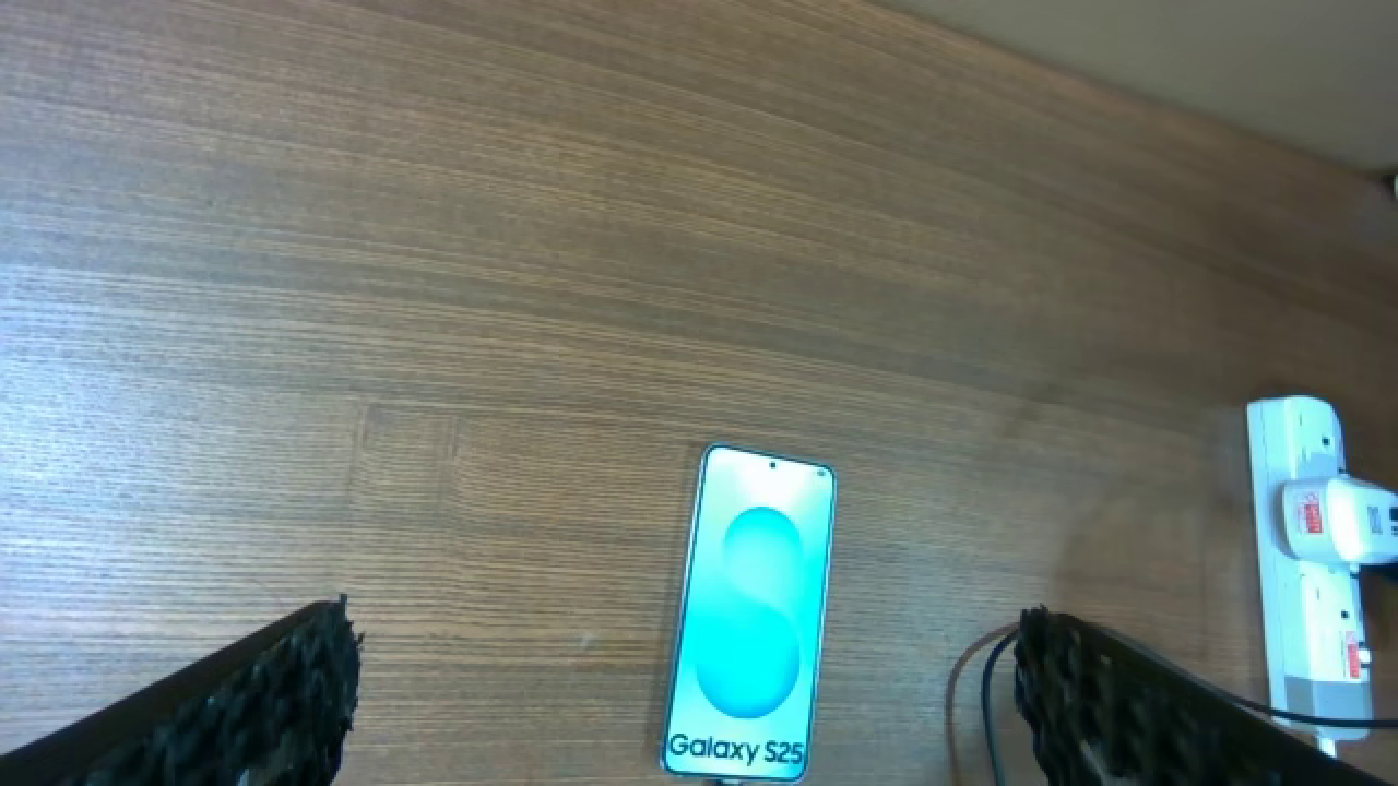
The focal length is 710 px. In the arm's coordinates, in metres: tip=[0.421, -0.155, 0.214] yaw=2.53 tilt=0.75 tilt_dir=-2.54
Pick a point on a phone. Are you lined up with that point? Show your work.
Phone: at (739, 717)
Spot straight below the gripper: (530, 585)
Error right in the picture ≈ 0.093 m
Error up in the picture ≈ -0.057 m
Picture right, in the arm's axes = (cos(yaw), sin(yaw)) = (cos(2.53), sin(2.53)) = (-0.819, 0.574)
Picture up, in the arm's axes = (-sin(yaw), cos(yaw)) = (-0.574, -0.819)
Move = error right × picture right + error up × picture up = 0.093 × (-0.819, 0.574) + (-0.057) × (-0.574, -0.819) = (-0.043, 0.100) m
Goal = tip + move = (0.421, -0.155) + (-0.043, 0.100) = (0.378, -0.055) m
Distance to move = √((-0.043)² + 0.100²) = 0.109 m
Lined up (within 0.02 m)? 0.109 ≥ 0.02, so no
